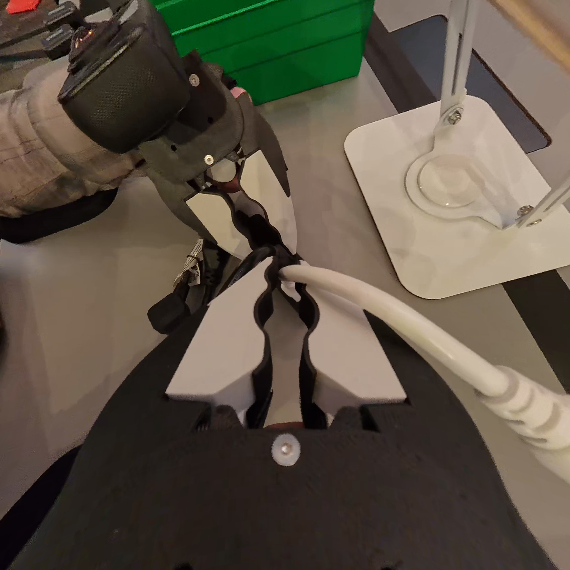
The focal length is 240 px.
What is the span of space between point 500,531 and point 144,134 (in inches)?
5.82

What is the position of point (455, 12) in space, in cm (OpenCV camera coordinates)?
(12.5, -20.0, 17.5)

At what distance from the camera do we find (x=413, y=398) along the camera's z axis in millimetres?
64

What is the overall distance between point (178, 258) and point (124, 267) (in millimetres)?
73

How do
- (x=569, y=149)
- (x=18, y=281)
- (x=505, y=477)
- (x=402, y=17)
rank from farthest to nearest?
(x=402, y=17) → (x=18, y=281) → (x=569, y=149) → (x=505, y=477)

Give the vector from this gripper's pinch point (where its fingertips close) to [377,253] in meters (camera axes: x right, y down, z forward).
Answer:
(0.096, -0.019, 0.098)

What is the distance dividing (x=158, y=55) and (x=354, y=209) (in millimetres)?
225

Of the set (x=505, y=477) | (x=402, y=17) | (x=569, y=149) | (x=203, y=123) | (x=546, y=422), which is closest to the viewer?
(x=546, y=422)

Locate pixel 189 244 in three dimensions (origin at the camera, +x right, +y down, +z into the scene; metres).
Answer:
(-0.117, -0.050, 0.292)

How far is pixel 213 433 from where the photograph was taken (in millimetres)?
52

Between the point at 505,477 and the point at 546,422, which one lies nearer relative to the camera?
the point at 546,422

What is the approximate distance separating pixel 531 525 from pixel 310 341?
0.804 feet

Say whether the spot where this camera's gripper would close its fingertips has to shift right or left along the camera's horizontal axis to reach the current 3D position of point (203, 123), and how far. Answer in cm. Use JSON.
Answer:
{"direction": "left", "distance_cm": 5.4}

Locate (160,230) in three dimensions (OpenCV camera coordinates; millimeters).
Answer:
(-160, -70, 306)

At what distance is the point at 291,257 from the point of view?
0.206 metres

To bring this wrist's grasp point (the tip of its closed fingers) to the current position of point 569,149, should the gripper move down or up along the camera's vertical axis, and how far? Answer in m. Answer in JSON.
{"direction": "up", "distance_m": 0.126}

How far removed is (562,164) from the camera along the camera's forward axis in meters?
0.245

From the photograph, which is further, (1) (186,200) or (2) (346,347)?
(1) (186,200)

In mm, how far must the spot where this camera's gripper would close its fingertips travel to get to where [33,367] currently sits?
335

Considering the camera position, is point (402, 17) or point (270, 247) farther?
point (402, 17)

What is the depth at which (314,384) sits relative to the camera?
0.231 feet

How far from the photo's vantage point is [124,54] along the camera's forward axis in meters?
0.077

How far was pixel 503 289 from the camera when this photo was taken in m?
0.220

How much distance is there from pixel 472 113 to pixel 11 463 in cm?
62.8

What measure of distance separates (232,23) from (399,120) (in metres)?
0.211

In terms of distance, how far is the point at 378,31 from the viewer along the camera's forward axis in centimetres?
34.5

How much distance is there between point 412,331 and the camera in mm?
79
